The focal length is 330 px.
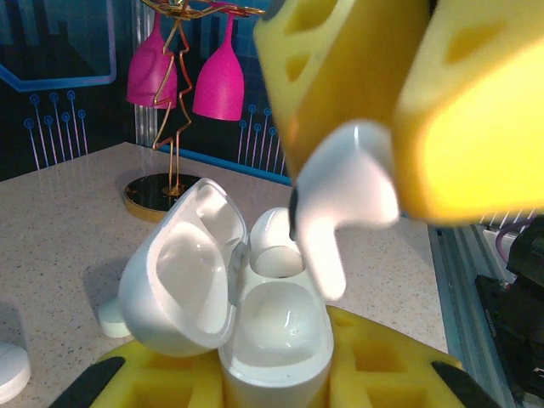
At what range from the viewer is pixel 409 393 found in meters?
0.054

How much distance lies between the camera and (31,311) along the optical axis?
328 millimetres

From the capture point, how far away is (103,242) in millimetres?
442

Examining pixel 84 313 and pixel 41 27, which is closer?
pixel 84 313

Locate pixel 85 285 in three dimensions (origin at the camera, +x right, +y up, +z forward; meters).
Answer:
(-0.211, -0.092, 0.370)

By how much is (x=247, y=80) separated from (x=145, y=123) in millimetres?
281

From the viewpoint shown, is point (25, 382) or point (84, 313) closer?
point (25, 382)

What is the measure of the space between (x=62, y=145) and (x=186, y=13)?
39.1 cm

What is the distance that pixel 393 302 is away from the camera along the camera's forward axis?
1.366 feet

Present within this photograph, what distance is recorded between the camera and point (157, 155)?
29.73 inches

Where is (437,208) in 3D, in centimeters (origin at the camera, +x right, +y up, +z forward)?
(2.0, -0.1, 4.0)

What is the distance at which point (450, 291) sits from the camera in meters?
0.476

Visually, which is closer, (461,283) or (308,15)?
(308,15)

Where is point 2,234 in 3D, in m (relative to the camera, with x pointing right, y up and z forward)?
(-0.353, -0.040, 0.428)

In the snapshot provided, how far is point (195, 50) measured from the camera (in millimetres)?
727

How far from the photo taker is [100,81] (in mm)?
686

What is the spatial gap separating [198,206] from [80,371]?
290 mm

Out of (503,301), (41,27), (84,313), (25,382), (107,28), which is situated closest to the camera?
(25,382)

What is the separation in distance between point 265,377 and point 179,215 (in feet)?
0.116

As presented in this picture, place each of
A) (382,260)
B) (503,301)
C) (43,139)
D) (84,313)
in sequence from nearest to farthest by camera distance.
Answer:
1. (84,313)
2. (503,301)
3. (382,260)
4. (43,139)

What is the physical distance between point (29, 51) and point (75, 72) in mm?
90

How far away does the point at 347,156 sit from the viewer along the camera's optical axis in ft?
0.136

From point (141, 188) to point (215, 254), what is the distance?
525 mm
